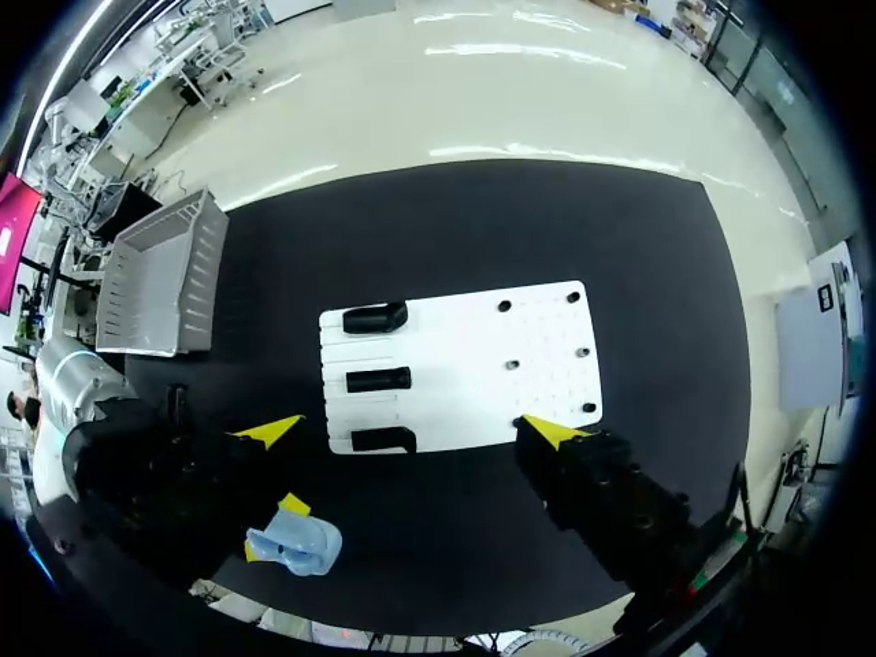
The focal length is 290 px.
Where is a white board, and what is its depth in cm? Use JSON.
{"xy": [479, 349], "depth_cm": 28.6}
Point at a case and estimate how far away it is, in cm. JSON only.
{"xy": [294, 546], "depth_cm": 8.7}
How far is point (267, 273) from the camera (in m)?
0.34
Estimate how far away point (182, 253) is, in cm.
37.6
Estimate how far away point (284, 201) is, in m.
0.36
